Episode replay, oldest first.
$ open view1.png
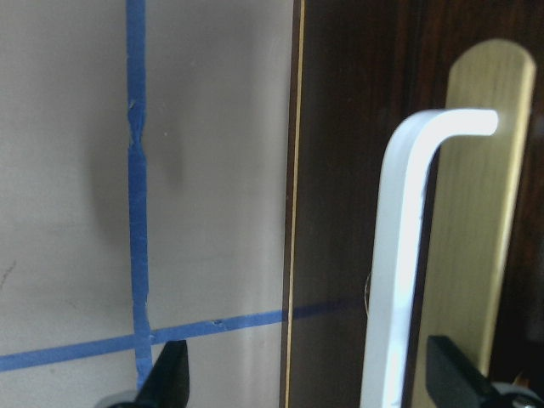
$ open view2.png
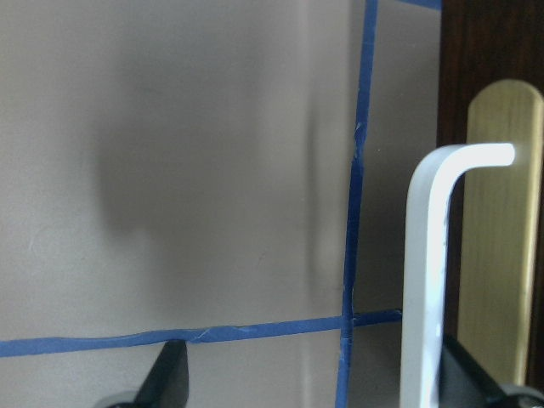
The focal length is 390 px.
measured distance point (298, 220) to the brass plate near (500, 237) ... 0.15 m.
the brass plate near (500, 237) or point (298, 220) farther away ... Point (298, 220).
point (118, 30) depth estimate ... 0.23 m.
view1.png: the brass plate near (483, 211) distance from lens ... 0.12 m.
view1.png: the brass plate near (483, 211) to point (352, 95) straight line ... 0.10 m.
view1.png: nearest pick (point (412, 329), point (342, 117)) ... Point (412, 329).
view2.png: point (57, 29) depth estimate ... 0.22 m.
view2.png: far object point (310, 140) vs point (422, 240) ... Point (310, 140).
